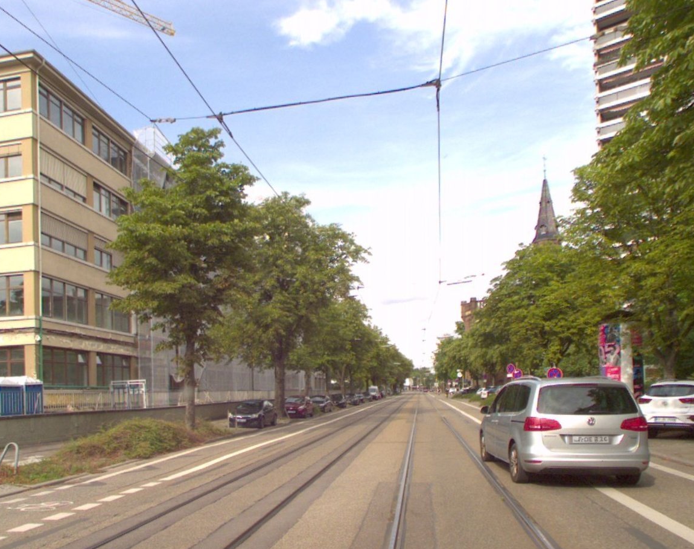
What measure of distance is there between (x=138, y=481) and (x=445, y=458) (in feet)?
21.4

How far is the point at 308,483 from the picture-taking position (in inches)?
371

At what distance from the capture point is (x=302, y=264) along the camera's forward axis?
1335 inches

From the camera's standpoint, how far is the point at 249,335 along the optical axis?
30088 mm

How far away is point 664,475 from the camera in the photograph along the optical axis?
10044 mm

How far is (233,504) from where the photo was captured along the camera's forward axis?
7.53 m

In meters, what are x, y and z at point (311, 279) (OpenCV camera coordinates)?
(-2.04, 0.31, 31.79)

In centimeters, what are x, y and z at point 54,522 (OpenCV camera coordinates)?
(-380, 311, 678)

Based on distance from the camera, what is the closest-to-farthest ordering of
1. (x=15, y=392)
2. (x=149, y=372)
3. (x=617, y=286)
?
(x=15, y=392) < (x=617, y=286) < (x=149, y=372)

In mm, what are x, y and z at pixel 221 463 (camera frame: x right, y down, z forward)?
(-2932, 4264, 12783)

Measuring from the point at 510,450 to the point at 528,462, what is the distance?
336mm

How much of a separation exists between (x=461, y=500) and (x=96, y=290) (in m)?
36.2

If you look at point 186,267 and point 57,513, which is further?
point 186,267

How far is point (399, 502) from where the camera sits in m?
7.70

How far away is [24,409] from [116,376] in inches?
1001

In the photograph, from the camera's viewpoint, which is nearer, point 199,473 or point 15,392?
point 199,473

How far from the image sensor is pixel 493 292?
3977 cm

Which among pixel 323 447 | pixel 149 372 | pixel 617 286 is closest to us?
pixel 323 447

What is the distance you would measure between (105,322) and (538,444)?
3810 centimetres

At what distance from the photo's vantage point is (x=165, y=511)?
7160mm

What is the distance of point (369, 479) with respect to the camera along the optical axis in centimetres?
961

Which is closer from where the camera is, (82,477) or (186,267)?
(82,477)

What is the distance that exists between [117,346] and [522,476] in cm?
3750
